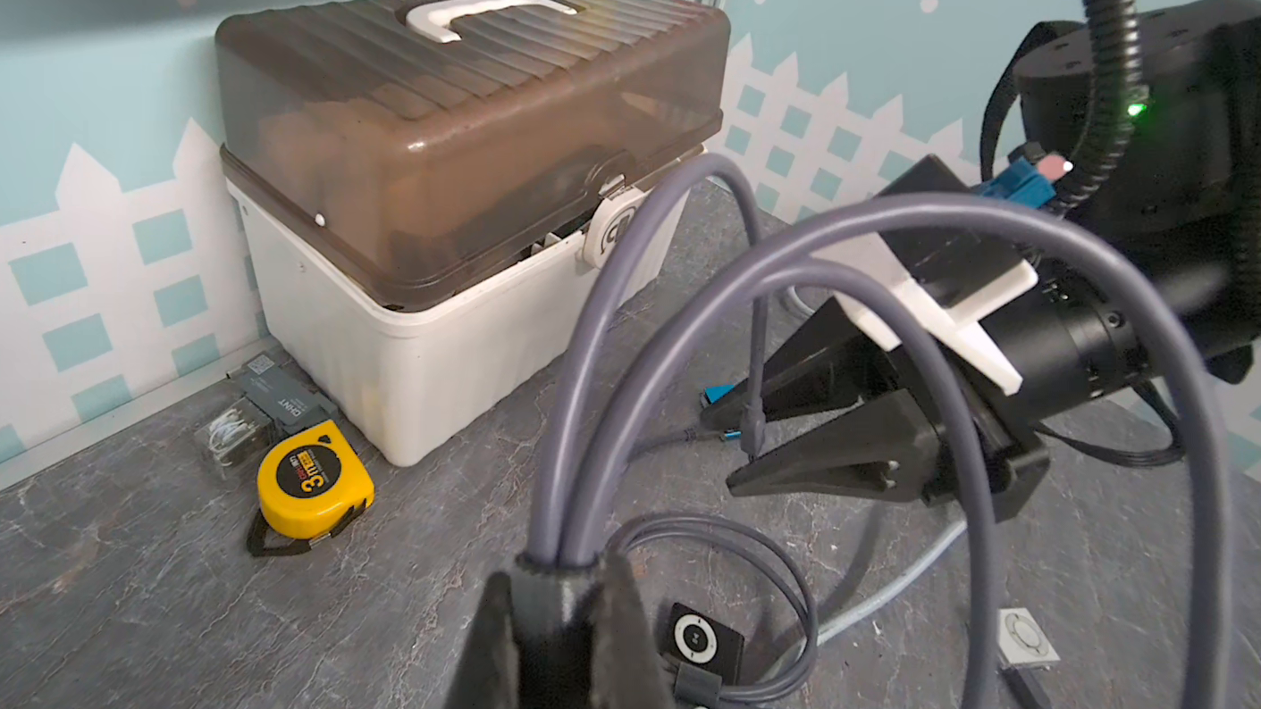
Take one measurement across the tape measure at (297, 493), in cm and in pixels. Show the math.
Real size ≈ 5.8 cm
Edges: (272, 448), (323, 538)
Apparent size = √((323 - 272)² + (538 - 448)²) = 103 px
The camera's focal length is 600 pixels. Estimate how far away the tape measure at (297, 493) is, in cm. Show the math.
Distance = focal length · real size / apparent size = 600 · 5.8 / 103 = 33.8 cm
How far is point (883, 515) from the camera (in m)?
0.419
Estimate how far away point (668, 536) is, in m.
0.380
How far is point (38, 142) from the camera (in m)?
0.313
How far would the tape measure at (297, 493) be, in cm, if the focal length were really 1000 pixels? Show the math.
Distance = focal length · real size / apparent size = 1000 · 5.8 / 103 = 56.3 cm
